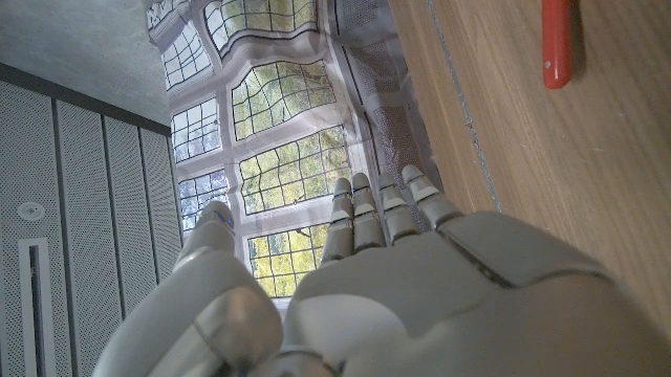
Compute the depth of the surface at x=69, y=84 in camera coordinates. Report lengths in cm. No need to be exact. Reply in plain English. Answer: The camera sees the surface at x=69, y=84 at a depth of 118 cm.
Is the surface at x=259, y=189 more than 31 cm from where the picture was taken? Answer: yes
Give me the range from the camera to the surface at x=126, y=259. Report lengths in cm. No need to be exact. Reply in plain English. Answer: From where the picture was taken, the surface at x=126, y=259 is about 124 cm away.
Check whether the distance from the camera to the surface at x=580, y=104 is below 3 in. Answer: no
